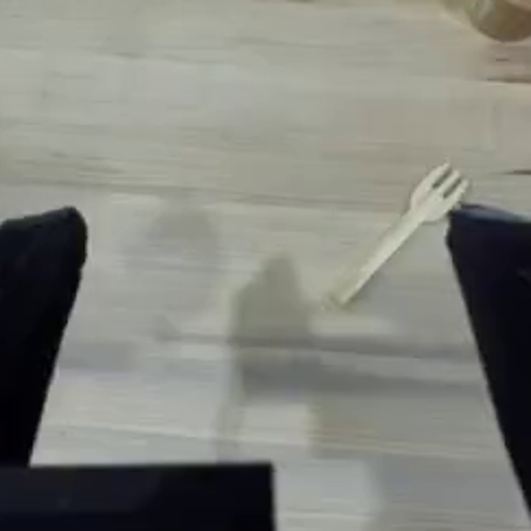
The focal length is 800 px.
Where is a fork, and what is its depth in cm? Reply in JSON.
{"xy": [438, 193], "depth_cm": 50.5}
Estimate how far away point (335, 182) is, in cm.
51.1
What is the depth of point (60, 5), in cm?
53.5
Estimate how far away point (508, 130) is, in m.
0.514
